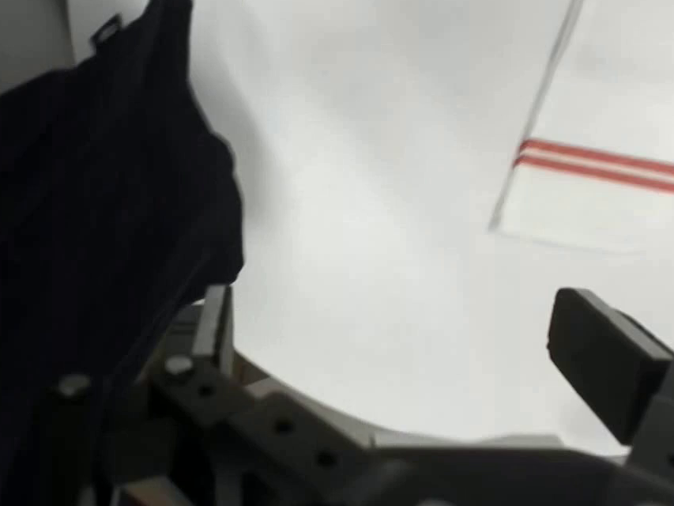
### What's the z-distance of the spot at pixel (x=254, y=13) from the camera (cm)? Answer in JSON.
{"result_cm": 45.5}

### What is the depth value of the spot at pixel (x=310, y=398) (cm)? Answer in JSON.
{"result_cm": 75.2}

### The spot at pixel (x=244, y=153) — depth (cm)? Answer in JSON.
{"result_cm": 53.4}

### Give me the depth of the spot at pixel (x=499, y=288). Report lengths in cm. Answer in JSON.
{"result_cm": 61.7}

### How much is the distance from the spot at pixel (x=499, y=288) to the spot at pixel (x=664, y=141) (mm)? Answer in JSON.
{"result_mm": 200}

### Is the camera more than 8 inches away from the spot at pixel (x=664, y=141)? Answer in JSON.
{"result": true}

